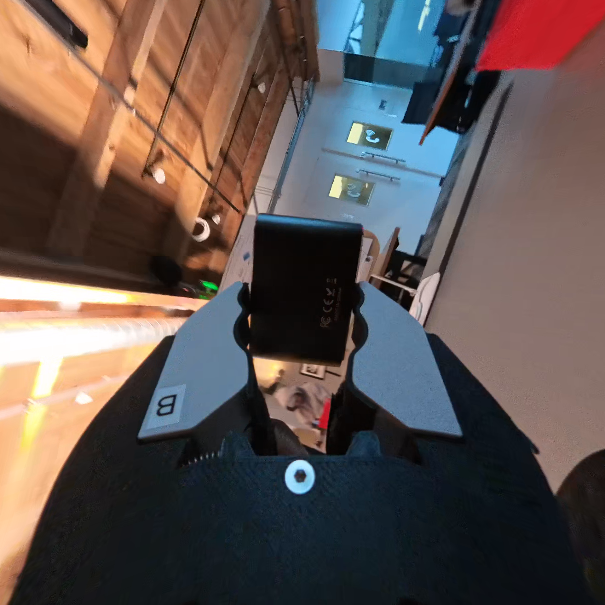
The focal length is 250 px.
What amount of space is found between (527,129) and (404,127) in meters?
5.555

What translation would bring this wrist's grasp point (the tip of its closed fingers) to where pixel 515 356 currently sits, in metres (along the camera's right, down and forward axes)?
(0.205, 0.062, 0.100)

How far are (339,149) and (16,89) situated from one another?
4468 mm

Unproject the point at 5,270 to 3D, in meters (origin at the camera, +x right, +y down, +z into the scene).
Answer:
(-1.479, -0.161, 1.265)

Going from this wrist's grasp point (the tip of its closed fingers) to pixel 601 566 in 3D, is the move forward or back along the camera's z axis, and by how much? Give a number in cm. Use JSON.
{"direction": "back", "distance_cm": 2.9}

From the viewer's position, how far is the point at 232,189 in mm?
4502

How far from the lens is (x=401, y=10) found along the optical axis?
4272mm

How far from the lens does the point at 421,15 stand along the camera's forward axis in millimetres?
4221

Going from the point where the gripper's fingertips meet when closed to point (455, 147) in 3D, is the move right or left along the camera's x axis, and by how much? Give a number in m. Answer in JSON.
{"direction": "right", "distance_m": 2.744}

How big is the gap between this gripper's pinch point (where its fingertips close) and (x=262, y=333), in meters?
0.035

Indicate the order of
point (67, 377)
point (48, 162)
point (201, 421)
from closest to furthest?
point (201, 421)
point (48, 162)
point (67, 377)

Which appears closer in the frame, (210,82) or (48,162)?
(48,162)

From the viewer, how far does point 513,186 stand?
0.370 metres

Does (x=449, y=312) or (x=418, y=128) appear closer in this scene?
(x=449, y=312)

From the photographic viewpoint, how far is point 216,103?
332.2 cm

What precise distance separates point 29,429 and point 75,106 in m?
2.698

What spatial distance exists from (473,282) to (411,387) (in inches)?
15.54

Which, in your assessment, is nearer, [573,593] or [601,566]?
[573,593]

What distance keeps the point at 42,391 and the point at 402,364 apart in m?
3.116

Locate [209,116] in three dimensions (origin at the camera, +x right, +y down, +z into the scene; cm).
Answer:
(-121.7, -244.1, 333.0)

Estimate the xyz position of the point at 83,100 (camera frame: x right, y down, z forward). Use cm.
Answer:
(-180.1, -166.0, 209.2)

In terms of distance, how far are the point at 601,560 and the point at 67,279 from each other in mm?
2116

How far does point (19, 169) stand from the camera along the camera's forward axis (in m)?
1.867

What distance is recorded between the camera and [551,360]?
201 millimetres

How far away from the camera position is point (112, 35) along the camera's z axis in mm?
2135

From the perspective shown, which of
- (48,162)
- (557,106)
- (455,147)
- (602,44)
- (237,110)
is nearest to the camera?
(602,44)

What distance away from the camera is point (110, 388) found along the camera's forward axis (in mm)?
3310
